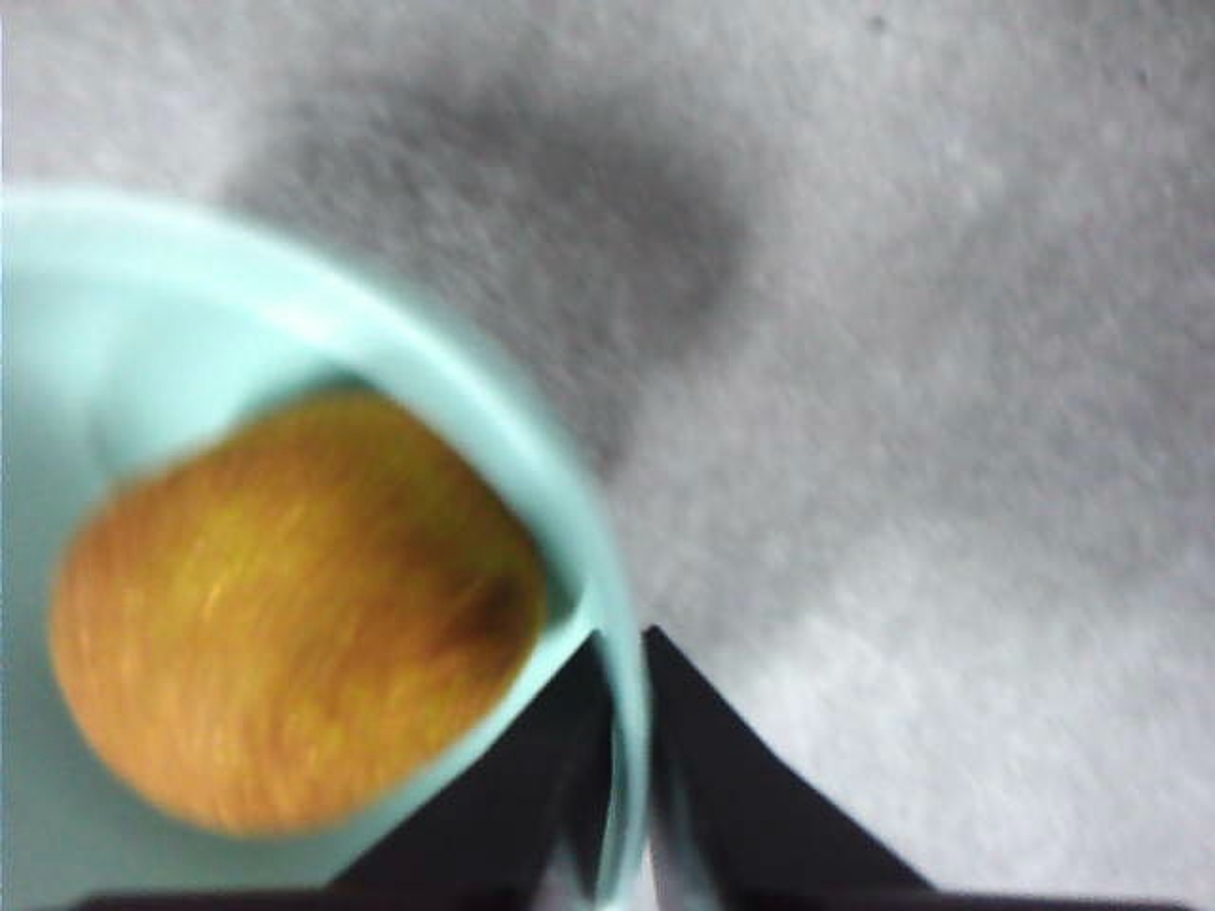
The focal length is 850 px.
Teleop here, how wide is the orange-brown fruit so I can set the jaws, in metres?
0.063 metres

Depth comparison between the mint-green ribbed bowl and the orange-brown fruit: which is farther?
The mint-green ribbed bowl is the more distant one.

Length of the straight line joining the mint-green ribbed bowl at column 162, row 317 and the orange-brown fruit at column 293, row 612, in metres?
approx 0.053 metres

